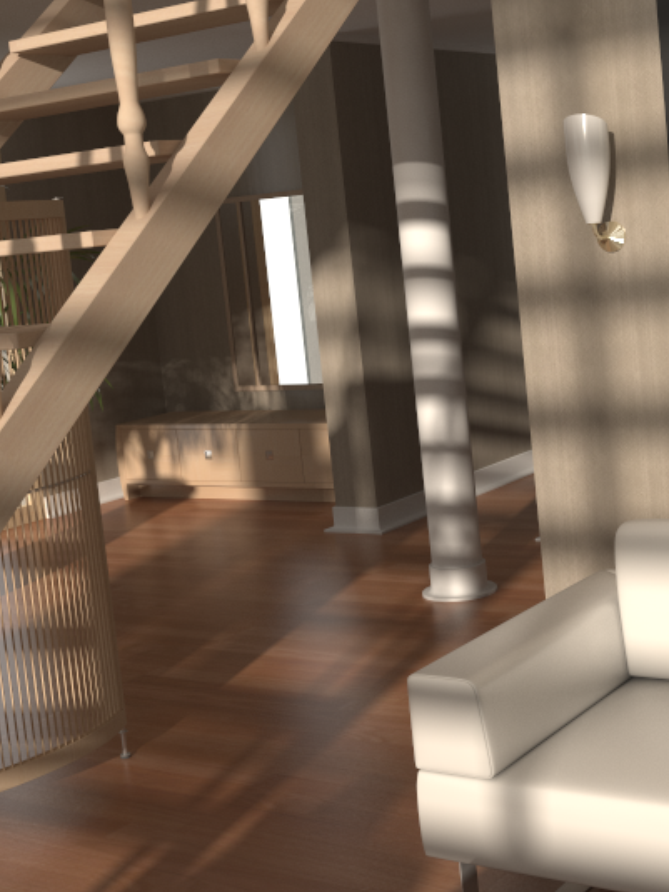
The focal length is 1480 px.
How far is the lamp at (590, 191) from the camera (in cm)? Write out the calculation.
Opposite edges: (585, 113), (605, 251)
Real span ≈ 35.6 cm
Span in pixels = √((605 - 585)² + (251 - 113)²) = 139 px
Distance = focal length · real span / span in pixels = 1480 · 35.6 / 139 = 379.1 cm
